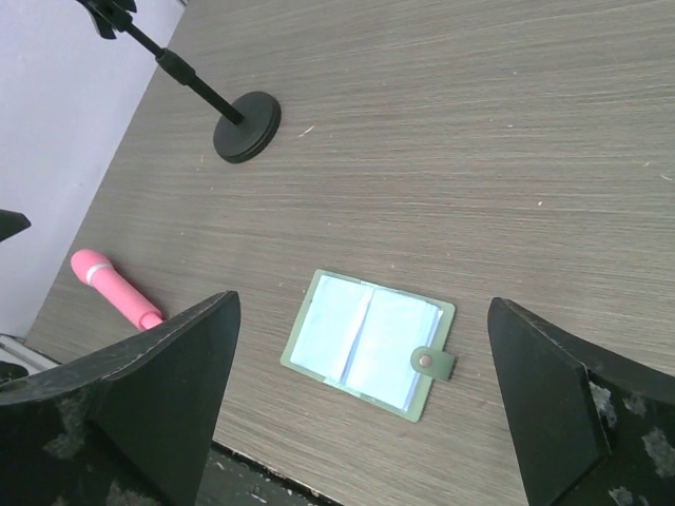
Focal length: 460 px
How far is point [212, 164] from where the picture was taken in cm?
65.4 cm
Which is nearer in depth, point [280, 52] or point [392, 257]?
Point [392, 257]
distance camera point [584, 123]
Answer in cm.
38.7 cm
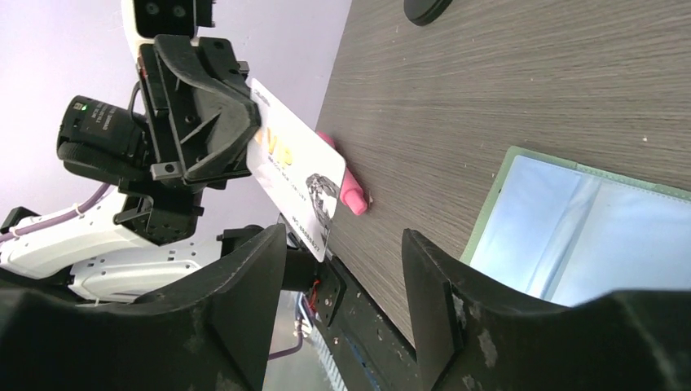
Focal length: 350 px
How far is point [214, 165] from where the picture was taken in cm?
21.1 cm
Which is nearer in depth, point [328, 65] or point [479, 248]?
Point [479, 248]
distance camera point [546, 182]
Answer in cm.
22.5 cm
